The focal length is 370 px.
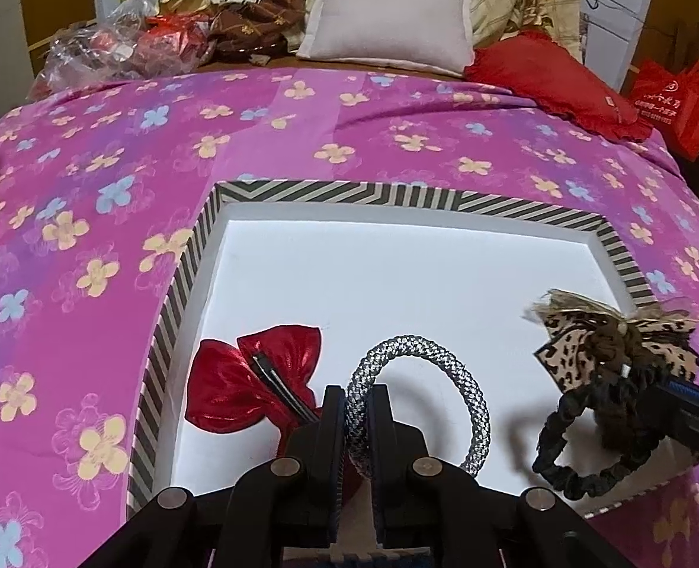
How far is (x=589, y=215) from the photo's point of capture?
26.6cm

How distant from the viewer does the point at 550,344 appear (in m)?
0.203

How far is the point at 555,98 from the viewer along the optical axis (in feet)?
1.801

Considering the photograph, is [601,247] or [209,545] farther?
[601,247]

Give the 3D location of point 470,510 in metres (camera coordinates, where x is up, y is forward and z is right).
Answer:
(-0.046, 0.060, 0.024)

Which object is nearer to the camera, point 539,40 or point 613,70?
point 539,40

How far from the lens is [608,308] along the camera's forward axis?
20.3 cm

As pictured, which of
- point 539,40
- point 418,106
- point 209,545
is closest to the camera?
point 209,545

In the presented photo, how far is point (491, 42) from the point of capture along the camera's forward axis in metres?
0.759

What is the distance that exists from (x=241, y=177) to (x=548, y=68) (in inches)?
26.19

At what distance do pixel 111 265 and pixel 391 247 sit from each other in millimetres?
213

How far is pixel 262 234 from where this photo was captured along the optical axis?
25.9 cm

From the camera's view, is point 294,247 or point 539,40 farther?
point 539,40

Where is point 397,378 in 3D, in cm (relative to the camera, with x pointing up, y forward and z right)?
(-5.1, 19.4, 2.6)

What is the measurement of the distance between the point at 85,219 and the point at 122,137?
7.12 inches

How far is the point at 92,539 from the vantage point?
117 millimetres

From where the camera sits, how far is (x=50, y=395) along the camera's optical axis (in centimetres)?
16.4

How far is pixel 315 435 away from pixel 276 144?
0.309 meters

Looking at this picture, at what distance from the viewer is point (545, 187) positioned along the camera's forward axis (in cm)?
35.4

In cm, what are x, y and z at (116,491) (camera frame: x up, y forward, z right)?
(-10.5, 13.8, -12.2)

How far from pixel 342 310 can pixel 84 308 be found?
0.604 ft

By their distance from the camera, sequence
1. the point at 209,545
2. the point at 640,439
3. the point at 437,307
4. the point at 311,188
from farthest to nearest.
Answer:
the point at 311,188, the point at 437,307, the point at 640,439, the point at 209,545

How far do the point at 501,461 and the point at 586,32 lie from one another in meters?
1.276
